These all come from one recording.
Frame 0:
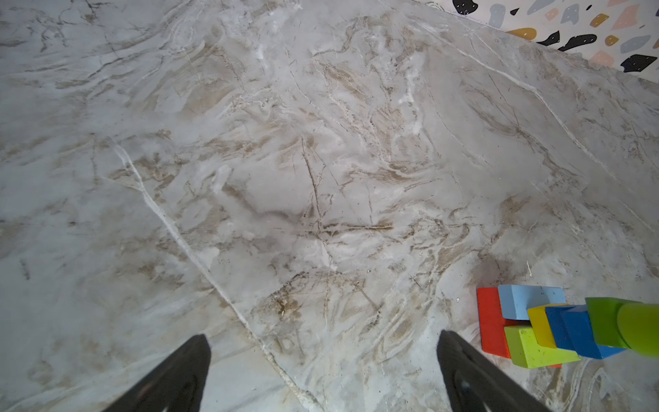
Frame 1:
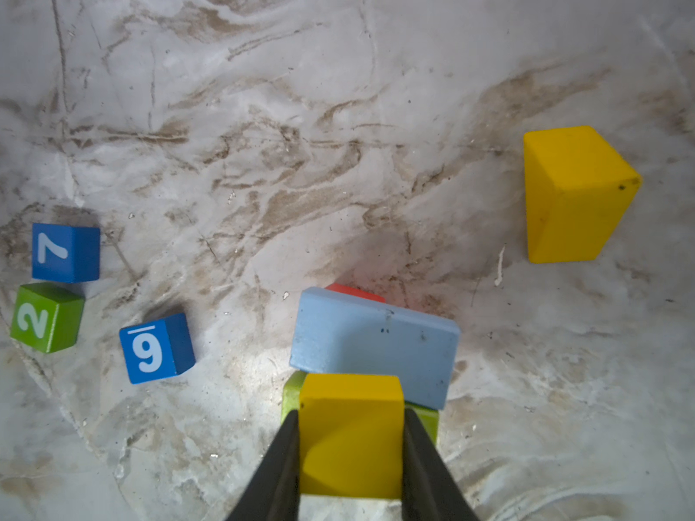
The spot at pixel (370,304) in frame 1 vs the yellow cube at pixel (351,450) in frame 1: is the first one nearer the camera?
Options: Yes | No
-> No
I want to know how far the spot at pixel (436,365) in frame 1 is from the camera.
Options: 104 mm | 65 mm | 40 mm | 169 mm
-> 104 mm
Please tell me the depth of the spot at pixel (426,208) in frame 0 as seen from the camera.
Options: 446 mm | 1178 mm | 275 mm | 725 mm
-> 275 mm
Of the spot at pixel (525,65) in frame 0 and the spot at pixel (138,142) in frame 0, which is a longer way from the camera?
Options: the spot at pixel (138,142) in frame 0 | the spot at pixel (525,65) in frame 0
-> the spot at pixel (525,65) in frame 0
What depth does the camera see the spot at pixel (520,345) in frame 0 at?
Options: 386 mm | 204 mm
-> 204 mm
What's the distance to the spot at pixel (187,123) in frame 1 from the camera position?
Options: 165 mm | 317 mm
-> 165 mm
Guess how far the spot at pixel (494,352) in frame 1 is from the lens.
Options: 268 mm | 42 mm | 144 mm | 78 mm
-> 144 mm
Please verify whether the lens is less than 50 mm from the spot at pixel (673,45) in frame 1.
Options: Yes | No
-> No
